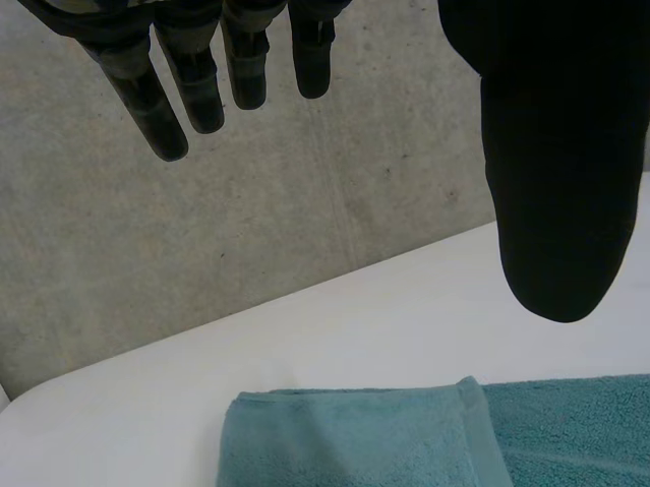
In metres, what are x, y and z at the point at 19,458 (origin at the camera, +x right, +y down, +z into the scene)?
(-0.329, 0.232, 0.427)

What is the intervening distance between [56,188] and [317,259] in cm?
40.1

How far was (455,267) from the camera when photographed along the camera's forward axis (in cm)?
60.5

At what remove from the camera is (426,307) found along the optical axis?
0.514 meters

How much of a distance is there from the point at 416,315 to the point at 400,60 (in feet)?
1.392

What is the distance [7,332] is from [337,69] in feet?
2.076

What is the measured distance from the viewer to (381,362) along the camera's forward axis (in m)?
0.428

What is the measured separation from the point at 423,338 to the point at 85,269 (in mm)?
491

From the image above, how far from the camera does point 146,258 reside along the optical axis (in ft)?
2.000

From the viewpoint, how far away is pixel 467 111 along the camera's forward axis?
0.710m

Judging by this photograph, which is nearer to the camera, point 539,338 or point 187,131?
point 539,338

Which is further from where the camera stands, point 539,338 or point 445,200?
point 445,200

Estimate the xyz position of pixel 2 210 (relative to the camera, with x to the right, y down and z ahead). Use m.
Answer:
(-0.443, -0.045, 0.546)

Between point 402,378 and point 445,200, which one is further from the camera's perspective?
point 445,200

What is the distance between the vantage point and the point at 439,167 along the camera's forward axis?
28.21 inches

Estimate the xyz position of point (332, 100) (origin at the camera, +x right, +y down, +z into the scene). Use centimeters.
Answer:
(1.1, -23.0, 64.1)

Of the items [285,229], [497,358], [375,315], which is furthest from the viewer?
[285,229]

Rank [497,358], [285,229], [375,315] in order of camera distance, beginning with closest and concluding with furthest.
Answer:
[497,358] < [375,315] < [285,229]

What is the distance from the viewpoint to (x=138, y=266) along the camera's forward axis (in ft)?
1.996

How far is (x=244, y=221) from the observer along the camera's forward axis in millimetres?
639

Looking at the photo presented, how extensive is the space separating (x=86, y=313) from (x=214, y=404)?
30.0 centimetres

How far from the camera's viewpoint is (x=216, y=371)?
1.633 feet

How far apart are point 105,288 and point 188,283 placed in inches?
4.75
